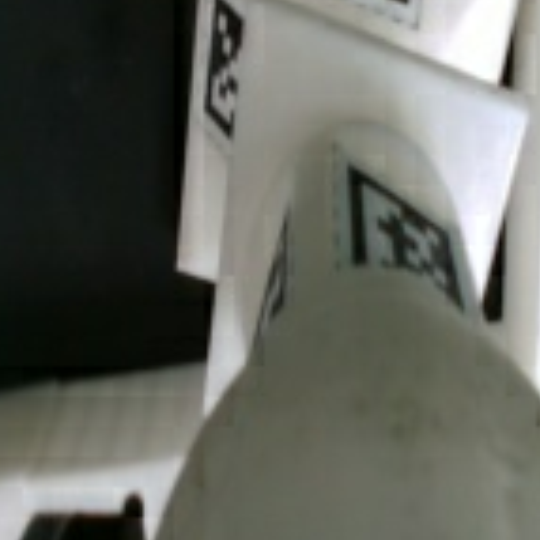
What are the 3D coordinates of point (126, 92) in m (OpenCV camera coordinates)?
(-0.043, -0.031, 0.187)

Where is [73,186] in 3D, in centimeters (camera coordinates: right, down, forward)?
(-6.1, -1.5, 19.5)

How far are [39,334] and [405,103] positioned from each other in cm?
13.8

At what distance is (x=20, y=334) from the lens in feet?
0.683

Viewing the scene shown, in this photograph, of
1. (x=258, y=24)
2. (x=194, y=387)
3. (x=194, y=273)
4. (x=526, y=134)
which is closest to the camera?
(x=258, y=24)

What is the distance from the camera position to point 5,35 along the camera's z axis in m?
0.184

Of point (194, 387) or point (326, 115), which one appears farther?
point (194, 387)

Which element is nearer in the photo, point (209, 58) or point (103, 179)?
point (209, 58)

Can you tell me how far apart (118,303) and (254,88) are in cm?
9.5

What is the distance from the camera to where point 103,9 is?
18.1 cm

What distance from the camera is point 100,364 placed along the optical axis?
0.688ft

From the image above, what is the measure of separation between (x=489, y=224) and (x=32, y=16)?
5.29 inches

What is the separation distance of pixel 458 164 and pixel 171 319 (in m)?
0.109

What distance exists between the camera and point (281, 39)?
12.2cm

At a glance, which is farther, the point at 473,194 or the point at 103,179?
the point at 103,179

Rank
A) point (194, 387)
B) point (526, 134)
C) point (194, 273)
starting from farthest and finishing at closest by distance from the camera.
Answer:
point (194, 387) > point (194, 273) > point (526, 134)

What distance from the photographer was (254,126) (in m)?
0.127

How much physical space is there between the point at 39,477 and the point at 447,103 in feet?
0.457

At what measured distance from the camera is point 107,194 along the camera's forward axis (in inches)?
7.67

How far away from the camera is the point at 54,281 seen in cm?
20.3

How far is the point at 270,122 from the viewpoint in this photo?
0.127m

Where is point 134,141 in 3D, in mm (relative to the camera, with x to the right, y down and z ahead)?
(-42, -23, 190)

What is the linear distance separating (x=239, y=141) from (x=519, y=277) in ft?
0.307
